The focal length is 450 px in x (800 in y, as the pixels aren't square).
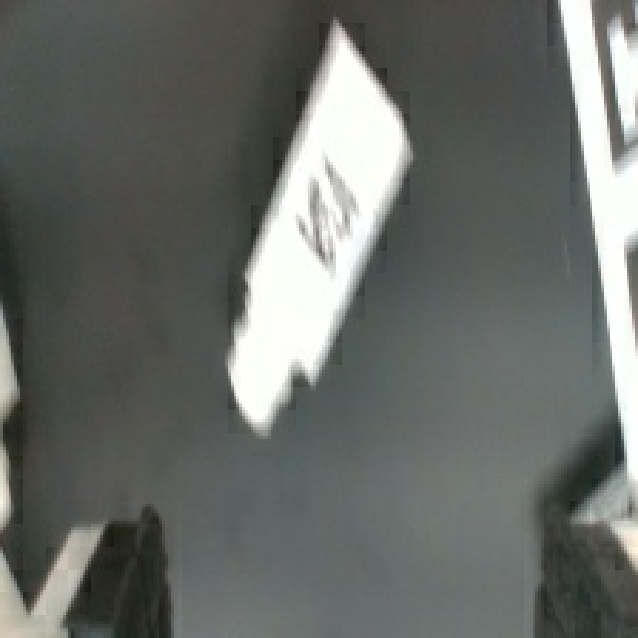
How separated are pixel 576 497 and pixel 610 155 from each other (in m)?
0.094

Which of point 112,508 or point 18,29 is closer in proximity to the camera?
point 18,29

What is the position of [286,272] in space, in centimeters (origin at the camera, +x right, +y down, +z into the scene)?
(-1.5, -1.0, 18.1)

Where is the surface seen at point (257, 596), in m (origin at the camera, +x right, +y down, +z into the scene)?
(-0.033, 0.081, 0.229)

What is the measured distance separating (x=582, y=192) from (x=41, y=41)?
0.234 meters

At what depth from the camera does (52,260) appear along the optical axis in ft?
0.660

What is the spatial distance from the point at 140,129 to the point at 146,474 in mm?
91

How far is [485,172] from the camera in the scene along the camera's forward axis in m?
0.197

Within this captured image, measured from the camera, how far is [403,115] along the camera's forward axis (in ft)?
0.633

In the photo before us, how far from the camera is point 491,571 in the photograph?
0.752ft

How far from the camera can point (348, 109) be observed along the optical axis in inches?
6.90

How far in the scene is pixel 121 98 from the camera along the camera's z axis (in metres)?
0.190

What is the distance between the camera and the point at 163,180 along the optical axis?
19.6cm

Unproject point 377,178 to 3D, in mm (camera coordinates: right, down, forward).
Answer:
(21, -30, 178)

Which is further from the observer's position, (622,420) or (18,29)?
(622,420)

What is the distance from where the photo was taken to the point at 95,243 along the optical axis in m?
0.200

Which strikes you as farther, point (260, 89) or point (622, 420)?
point (622, 420)

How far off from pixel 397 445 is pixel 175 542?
0.113m

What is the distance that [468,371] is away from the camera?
212 millimetres

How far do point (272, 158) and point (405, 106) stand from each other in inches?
2.31

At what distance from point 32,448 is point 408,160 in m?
0.191
